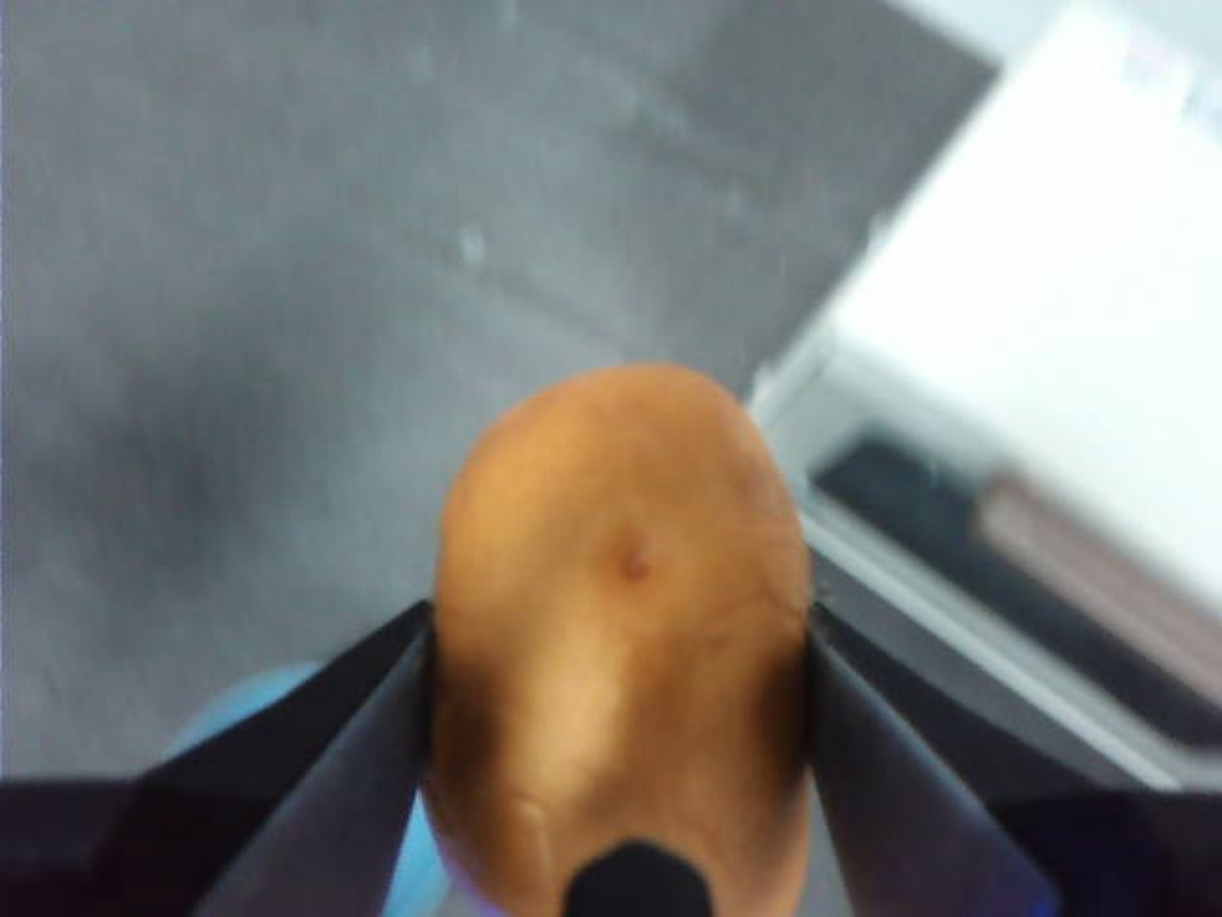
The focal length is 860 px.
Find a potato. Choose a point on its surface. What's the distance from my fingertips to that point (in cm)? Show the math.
Where the fingertips would meet: at (625, 621), depth ≈ 13.4 cm
Potato: at (621, 597), depth ≈ 10.2 cm
Ahead = object depth - fingertip depth = 10.2 - 13.4 = -3.2 cm
Right of the fingertips ≈ 0.0 cm
Down from the fingertips ≈ -0.9 cm
Straight-line distance = √(ahead² + right² + down²) = √((-3.2)² + 0.0² + (-0.9)²) = 3.3 cm
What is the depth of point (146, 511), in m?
0.427
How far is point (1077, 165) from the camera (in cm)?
33.5
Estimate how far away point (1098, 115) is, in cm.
34.5
